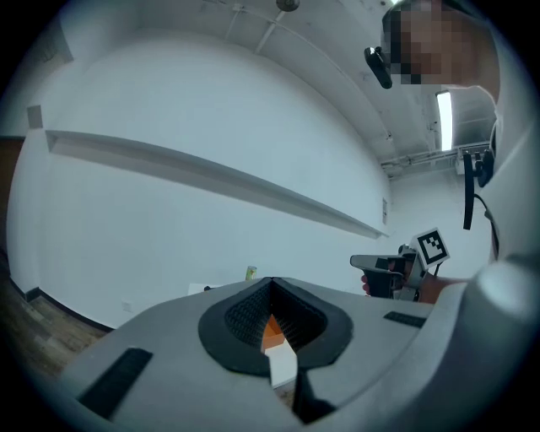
Prompt: Distance of point x=305, y=151 from the lens?
Response: 1093 millimetres

Prompt: Check which of point x=356, y=172 and point x=252, y=176 is farther from the camera.
Response: Point x=356, y=172

Prompt: Please report the distance between the lens and point x=278, y=110.
Response: 969 millimetres

Prompt: I'd like to know the distance between point x=207, y=184 and point x=260, y=106.
Response: 784 millimetres

Prompt: How far is point x=252, y=176 to point x=356, y=172?
Response: 1598 millimetres

Prompt: How do point x=364, y=137 and point x=207, y=184 compare, which is closer to the camera?
Response: Point x=207, y=184

